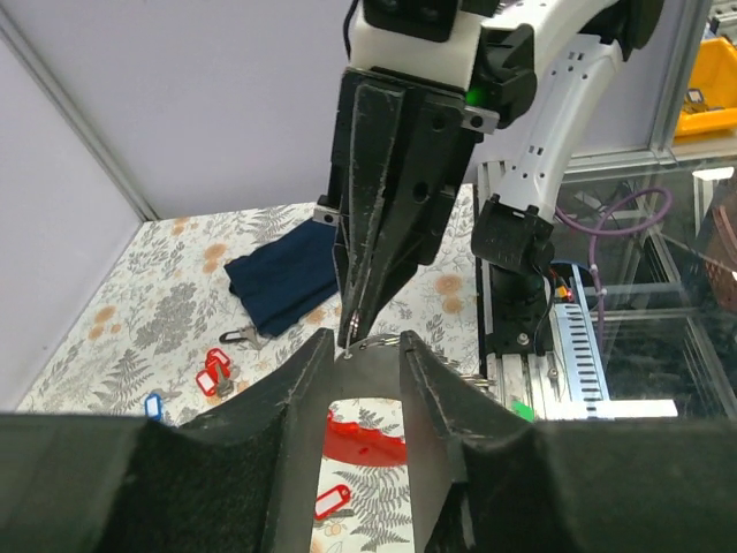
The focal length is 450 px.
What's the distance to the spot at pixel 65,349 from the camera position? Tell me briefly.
About 29.7 inches from the camera.
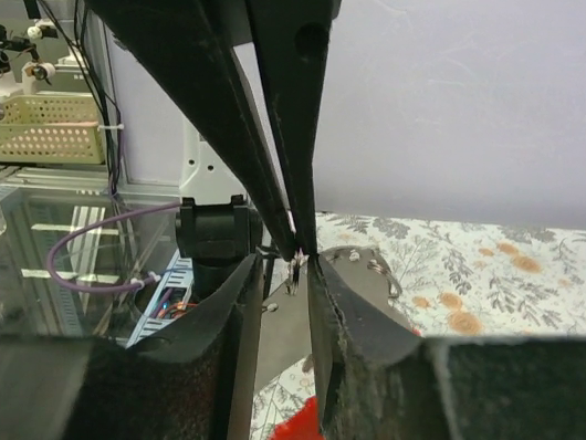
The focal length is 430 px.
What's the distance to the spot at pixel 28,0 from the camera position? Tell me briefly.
About 24.4 inches from the camera.
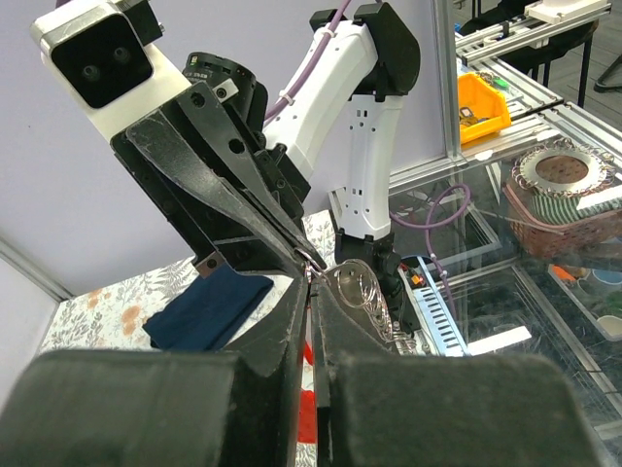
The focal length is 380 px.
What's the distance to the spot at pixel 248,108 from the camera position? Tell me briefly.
About 12.0 inches from the camera.
